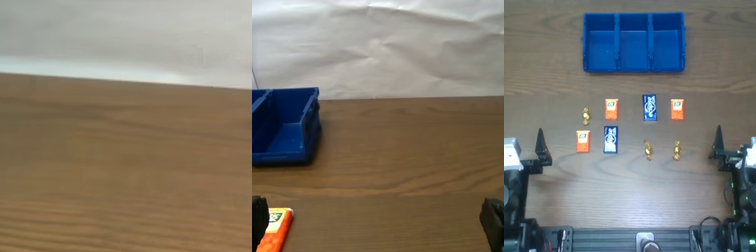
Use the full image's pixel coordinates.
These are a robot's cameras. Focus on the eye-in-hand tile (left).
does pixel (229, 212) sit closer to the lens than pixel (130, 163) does yes
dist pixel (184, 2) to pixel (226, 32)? 6 centimeters
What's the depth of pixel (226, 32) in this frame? 57 centimeters
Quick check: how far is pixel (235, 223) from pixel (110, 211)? 11 centimeters
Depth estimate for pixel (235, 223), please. 37 centimeters
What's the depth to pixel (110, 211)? 41 centimeters
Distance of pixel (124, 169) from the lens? 46 centimeters
